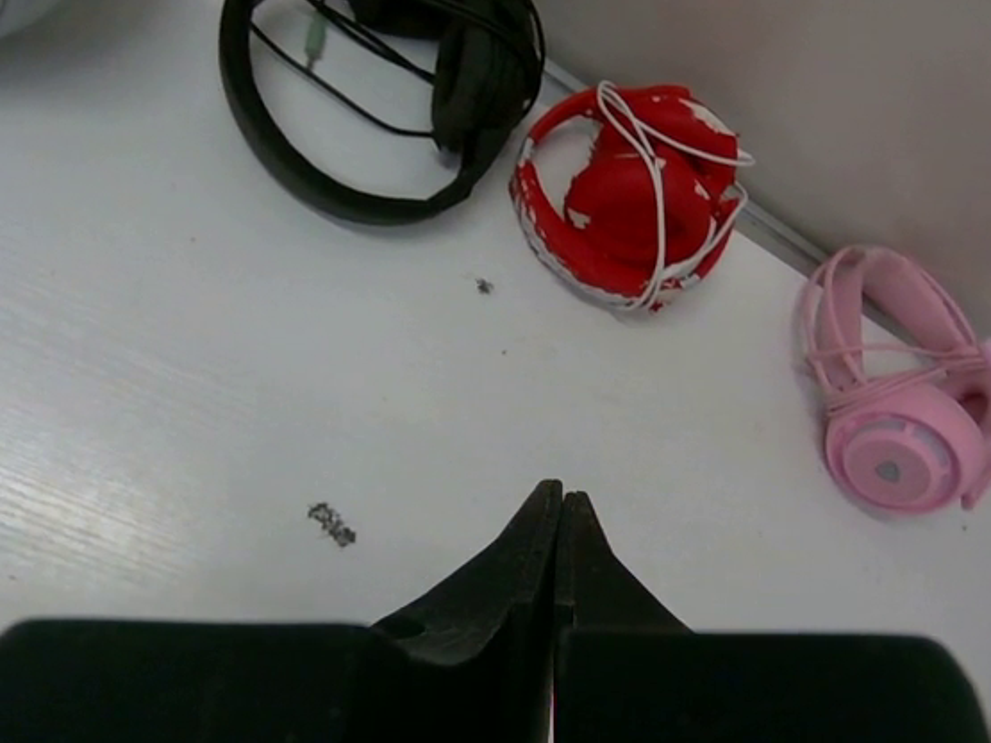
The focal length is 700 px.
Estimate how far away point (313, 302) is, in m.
0.386
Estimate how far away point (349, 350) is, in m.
0.391
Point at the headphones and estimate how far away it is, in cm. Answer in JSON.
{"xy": [918, 440], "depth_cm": 47.2}
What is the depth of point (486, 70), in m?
0.384
